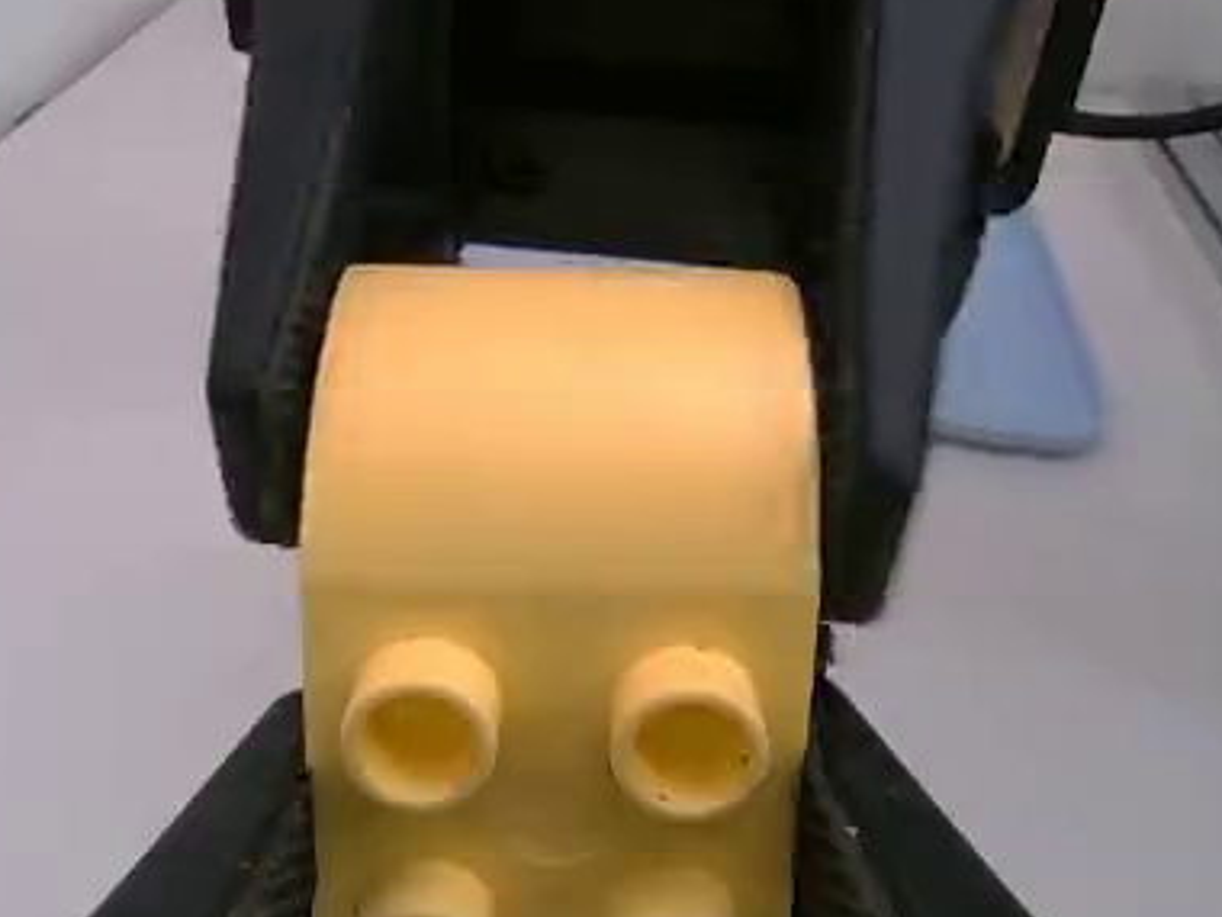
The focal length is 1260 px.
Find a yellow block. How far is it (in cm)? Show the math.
Position in the image: (561, 577)
Opposite edges: (303, 653), (815, 653)
Apparent size = 815 − 303 = 512 px
Actual size ≈ 3.1 cm
Distance = focal length × actual size ÷ apparent size = 1260 × 3.1 ÷ 512 = 7.6 cm
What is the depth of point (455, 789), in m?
0.075
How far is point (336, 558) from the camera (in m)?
0.076
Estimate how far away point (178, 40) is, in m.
0.858
